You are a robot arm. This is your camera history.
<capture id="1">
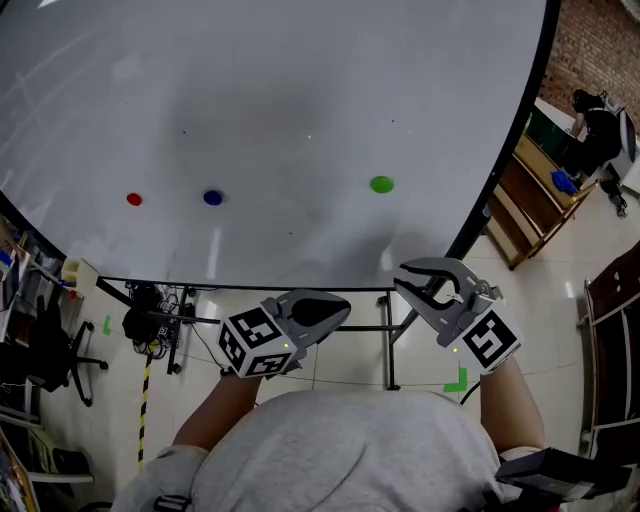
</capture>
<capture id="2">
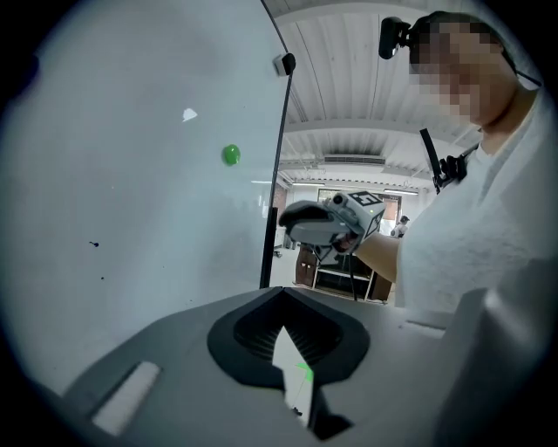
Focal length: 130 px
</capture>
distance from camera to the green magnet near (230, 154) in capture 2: 18 cm
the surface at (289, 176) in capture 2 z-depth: 511 cm
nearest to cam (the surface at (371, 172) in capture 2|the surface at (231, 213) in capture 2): the surface at (231, 213) in capture 2
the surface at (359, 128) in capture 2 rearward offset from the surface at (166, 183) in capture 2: 175 cm
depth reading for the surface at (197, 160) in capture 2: 14 cm
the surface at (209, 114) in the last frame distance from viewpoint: 13 cm
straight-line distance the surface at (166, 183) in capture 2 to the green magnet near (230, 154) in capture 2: 11 cm
